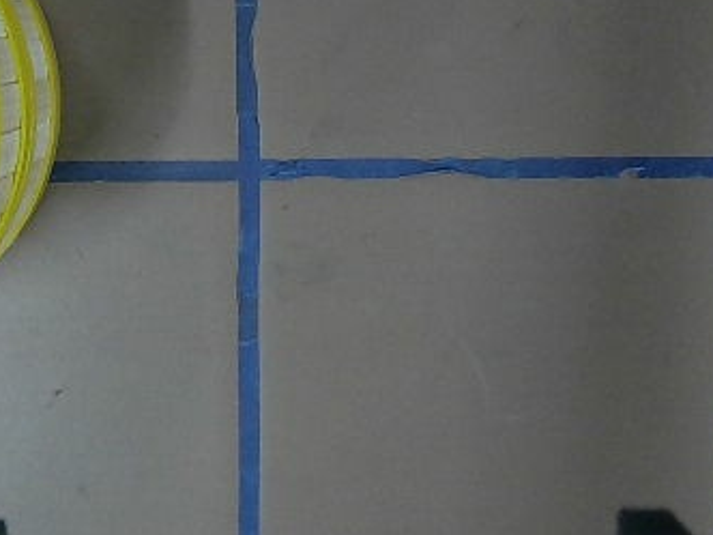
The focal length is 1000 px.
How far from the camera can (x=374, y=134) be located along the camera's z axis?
465 mm

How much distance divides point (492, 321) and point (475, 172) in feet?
0.237

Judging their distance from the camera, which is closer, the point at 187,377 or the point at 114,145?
the point at 114,145

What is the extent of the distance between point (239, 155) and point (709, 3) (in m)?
0.225

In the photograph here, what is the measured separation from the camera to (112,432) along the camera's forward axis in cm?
48.7

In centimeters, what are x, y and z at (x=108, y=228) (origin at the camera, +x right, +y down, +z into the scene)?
(-11.7, -1.8, 46.3)

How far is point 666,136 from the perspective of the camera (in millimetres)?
480

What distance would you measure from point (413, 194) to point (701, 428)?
0.598 ft

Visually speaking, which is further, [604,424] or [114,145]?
[604,424]

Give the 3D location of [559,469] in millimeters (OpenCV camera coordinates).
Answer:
(97, 98, 513)

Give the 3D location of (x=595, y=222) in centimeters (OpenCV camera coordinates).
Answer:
(11.1, -2.2, 48.6)

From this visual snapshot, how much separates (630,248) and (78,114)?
267 millimetres

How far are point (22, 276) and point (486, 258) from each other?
0.725ft

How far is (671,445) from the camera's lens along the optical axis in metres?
0.515

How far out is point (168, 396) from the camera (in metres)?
0.485

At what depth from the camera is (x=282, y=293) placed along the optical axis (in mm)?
479

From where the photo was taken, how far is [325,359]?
1.603 feet

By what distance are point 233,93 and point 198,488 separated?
0.642ft

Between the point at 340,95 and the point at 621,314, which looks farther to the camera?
the point at 621,314

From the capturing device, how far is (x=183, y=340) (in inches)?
18.87

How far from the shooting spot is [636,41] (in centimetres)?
46.8
